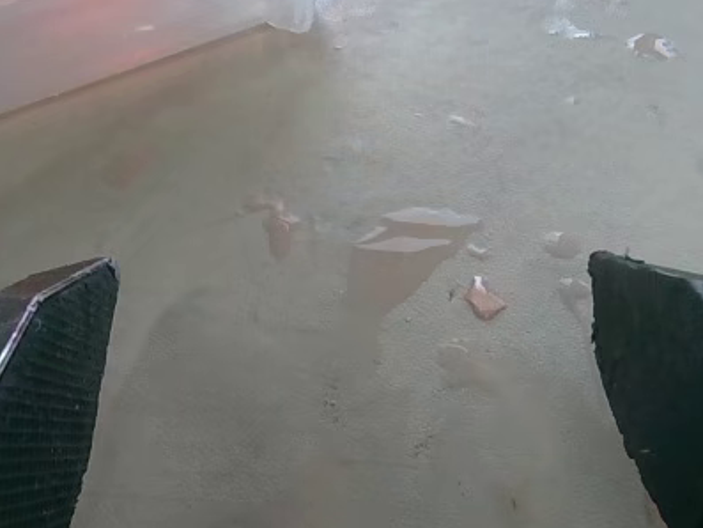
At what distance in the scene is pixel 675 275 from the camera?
8.5 cm

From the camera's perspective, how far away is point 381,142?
14.7 centimetres

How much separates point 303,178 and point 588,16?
0.280 ft

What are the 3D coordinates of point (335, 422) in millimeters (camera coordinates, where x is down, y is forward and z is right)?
(24, 108, -3)

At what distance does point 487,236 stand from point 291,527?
6.3 cm

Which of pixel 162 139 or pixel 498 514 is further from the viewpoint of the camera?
pixel 162 139

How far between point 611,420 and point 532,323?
0.065ft

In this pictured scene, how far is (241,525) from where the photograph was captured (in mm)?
98

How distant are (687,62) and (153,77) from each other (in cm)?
12.1

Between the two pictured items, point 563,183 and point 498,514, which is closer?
point 498,514

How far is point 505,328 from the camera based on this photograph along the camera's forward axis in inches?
4.71

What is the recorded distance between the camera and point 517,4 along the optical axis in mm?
177

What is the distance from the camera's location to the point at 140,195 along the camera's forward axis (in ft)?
0.451

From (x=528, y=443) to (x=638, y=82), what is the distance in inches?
3.58

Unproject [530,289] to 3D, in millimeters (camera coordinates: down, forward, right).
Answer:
(4, 125, 31)

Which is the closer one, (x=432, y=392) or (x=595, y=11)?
(x=432, y=392)

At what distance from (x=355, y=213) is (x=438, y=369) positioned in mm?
36

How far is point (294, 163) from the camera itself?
143mm

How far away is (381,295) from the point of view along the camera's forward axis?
0.124 meters

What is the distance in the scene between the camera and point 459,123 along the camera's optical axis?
0.494 feet

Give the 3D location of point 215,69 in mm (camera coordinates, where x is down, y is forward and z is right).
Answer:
(-46, 162, -32)
